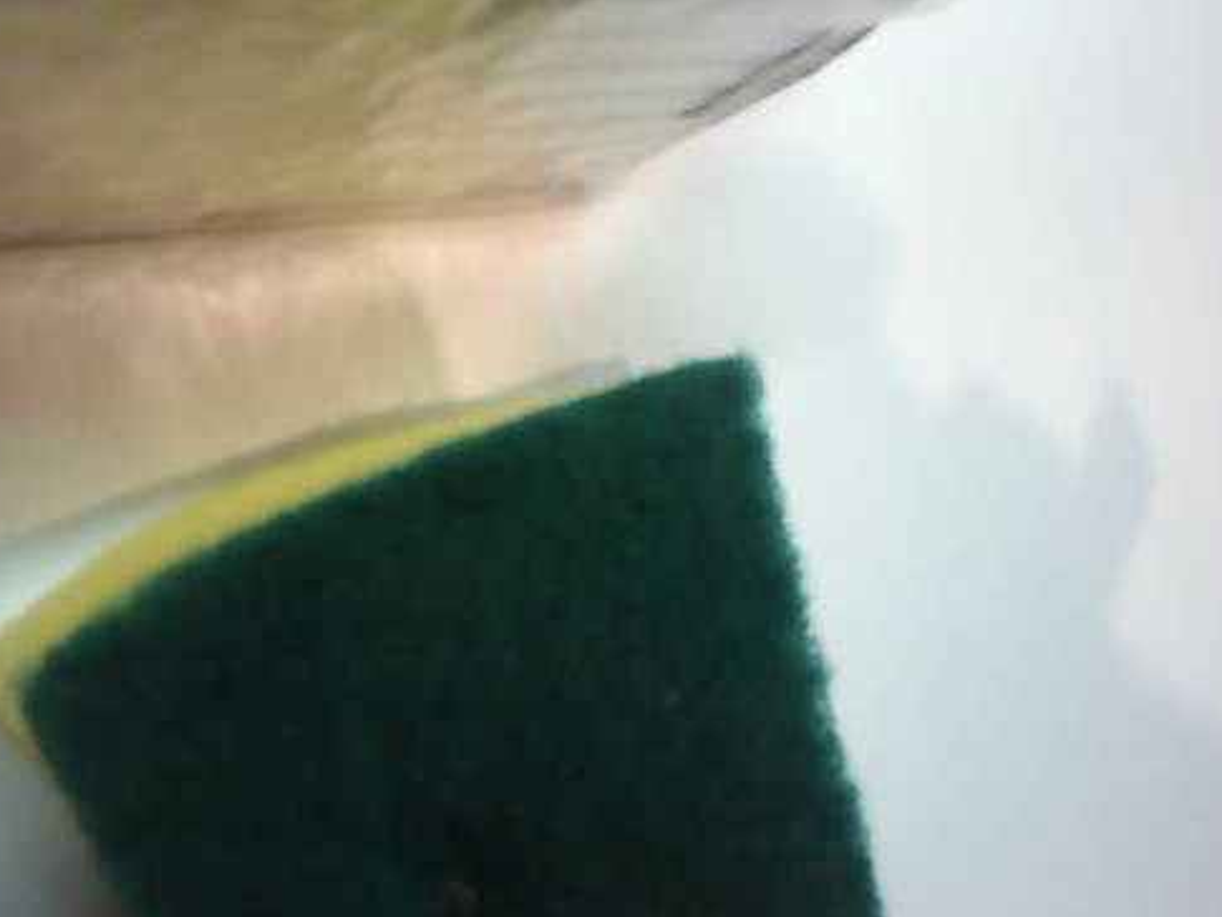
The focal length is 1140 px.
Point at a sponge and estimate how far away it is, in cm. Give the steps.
Location: (492, 653)
Endpoints: (120, 889), (827, 714)
Size in pixels = √((827 - 120)² + (889 - 714)²) = 728 px
Actual size ≈ 6.4 cm
Distance = focal length · actual size / size in pixels = 1140 · 6.4 / 728 = 10.0 cm
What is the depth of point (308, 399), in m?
0.112
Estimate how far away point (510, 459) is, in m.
0.098
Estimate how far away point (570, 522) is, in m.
0.099
